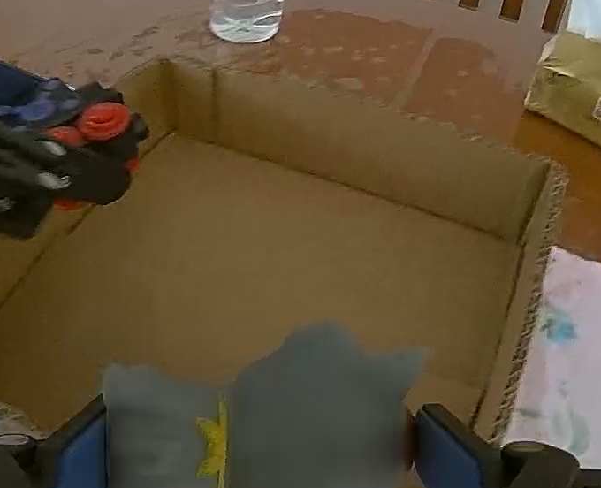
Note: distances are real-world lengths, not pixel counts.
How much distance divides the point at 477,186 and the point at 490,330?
0.08 metres

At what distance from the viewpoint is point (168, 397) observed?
126mm

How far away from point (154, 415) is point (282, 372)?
0.090 feet

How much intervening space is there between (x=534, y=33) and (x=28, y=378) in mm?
546

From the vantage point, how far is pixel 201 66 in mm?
386

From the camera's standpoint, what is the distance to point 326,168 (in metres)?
0.40

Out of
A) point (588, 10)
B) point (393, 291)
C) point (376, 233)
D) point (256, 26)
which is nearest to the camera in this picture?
point (393, 291)

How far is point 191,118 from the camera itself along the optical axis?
0.41 meters

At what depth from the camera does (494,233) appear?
0.38 metres

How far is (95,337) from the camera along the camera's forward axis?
31.6 cm

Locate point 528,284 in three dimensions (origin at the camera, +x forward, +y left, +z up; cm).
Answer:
(29.1, -10.5, -1.8)

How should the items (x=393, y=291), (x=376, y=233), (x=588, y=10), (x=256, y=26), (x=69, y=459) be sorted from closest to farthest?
(x=69, y=459)
(x=393, y=291)
(x=376, y=233)
(x=588, y=10)
(x=256, y=26)

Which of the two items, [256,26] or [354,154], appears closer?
[354,154]

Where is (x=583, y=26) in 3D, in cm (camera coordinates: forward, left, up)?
(45.5, -21.9, 16.7)

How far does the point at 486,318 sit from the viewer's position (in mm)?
338

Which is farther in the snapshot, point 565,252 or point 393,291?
point 565,252

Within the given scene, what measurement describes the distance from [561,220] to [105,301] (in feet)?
0.96

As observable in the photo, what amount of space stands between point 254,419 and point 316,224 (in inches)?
10.16

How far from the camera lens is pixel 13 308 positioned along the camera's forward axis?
32.2 cm

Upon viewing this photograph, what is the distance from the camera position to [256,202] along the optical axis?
39.1 centimetres

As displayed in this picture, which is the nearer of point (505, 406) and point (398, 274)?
point (505, 406)

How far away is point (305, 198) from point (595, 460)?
0.22 meters

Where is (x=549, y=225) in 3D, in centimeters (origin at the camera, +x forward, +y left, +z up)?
(30.0, -11.9, 0.9)
